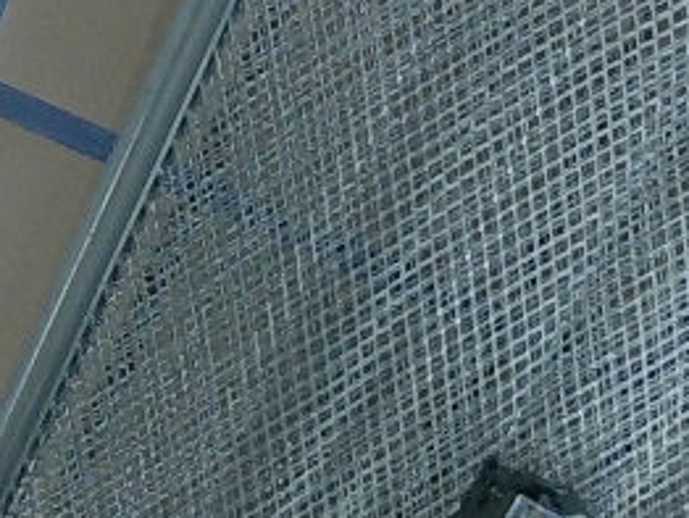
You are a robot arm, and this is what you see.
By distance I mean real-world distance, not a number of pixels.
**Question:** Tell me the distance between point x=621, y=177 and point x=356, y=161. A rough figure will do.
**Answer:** My estimate is 8 cm.

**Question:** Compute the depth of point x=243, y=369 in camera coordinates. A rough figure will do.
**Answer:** I'd estimate 37 cm.

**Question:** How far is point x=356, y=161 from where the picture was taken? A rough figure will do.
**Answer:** It's about 37 cm away.

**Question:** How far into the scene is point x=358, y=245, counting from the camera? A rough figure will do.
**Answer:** 37 cm from the camera.

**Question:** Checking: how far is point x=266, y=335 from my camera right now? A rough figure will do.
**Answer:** The depth is 37 cm.

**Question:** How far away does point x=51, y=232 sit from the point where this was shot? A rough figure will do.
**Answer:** Roughly 38 cm from the viewpoint.

